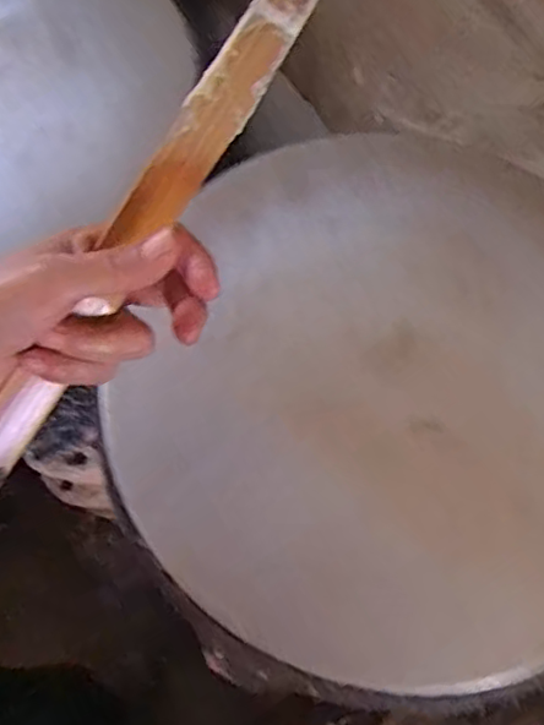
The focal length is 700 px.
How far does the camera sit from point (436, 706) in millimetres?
419

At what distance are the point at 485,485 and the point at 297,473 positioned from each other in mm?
122

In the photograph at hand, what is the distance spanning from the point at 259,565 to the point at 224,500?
0.04 meters

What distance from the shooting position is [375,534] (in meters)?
0.46

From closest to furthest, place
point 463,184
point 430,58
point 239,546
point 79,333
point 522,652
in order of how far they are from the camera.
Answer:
point 79,333 < point 522,652 < point 239,546 < point 463,184 < point 430,58

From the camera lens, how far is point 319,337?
486 millimetres

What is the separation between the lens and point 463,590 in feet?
1.44

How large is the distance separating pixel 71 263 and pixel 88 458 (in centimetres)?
36.2

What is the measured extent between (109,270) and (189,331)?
45 mm

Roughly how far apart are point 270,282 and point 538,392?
0.20 meters

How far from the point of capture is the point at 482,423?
1.552 ft

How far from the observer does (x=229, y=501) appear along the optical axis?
46.2cm

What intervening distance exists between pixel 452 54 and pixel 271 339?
50.6 centimetres

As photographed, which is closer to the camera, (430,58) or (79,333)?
(79,333)

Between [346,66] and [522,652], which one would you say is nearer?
[522,652]

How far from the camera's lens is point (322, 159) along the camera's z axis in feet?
1.79

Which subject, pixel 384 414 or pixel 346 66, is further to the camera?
pixel 346 66

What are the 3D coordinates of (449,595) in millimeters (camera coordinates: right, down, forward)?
(107, 140, 438)

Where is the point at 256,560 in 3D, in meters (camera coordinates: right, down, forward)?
(-0.009, 0.123, 0.457)

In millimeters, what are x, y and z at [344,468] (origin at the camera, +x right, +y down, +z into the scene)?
(48, 69, 470)

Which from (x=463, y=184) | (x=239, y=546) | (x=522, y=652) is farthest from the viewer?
(x=463, y=184)

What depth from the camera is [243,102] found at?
0.32m

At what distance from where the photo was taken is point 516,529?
1.464 feet
